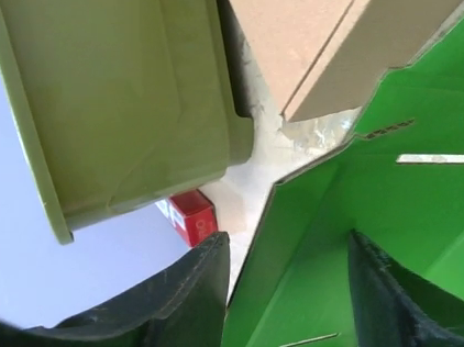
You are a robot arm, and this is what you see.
1. Check: the paper box located at (454, 176) lies to the left of the end effector?
No
2. How far forward is the paper box located at (454, 176), measured from the fingertips along where the gripper points in millimetres?
12
